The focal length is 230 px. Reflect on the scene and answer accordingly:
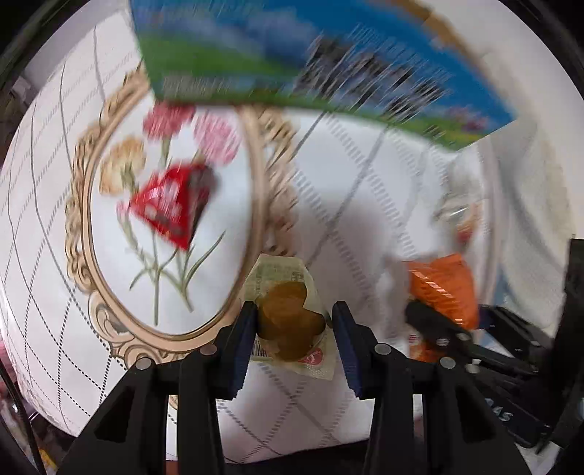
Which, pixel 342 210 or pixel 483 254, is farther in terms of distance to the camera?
pixel 483 254

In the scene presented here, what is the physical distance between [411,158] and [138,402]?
0.285 meters

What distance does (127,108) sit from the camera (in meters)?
0.139

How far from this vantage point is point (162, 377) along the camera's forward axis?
0.199 ft

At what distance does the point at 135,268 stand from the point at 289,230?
0.128 m

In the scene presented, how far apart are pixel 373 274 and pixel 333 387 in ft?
0.376

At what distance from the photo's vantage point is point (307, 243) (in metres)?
0.179

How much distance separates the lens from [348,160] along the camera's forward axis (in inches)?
7.52

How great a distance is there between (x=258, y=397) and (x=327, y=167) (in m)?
0.213

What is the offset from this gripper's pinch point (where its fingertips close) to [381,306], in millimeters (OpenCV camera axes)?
(82, 20, 63)

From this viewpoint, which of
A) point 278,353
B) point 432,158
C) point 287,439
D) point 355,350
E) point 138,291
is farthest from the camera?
point 432,158

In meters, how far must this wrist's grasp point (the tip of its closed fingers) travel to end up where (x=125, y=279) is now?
0.135

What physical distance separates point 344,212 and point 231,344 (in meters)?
0.145

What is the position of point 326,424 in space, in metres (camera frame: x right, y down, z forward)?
(0.033, 0.185, 0.180)

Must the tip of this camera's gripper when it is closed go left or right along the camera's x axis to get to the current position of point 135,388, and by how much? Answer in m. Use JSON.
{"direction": "left", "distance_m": 0.052}

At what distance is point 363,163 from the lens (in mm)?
195

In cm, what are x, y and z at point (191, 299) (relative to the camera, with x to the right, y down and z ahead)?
(-7.8, 3.9, 15.4)

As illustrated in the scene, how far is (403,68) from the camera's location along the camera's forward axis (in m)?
0.100

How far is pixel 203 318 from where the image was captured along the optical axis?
15.6 centimetres

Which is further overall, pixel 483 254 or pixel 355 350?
pixel 483 254

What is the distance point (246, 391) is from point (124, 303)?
0.414 feet

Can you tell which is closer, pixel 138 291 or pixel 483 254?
pixel 138 291

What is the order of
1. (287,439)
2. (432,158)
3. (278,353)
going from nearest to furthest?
(278,353) → (287,439) → (432,158)

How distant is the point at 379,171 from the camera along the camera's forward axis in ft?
0.652

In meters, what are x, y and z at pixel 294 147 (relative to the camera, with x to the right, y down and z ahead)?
(0.000, -0.085, 0.179)

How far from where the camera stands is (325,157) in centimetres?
18.6

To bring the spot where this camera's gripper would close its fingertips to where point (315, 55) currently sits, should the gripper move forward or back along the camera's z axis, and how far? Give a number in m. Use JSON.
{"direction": "back", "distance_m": 0.032}
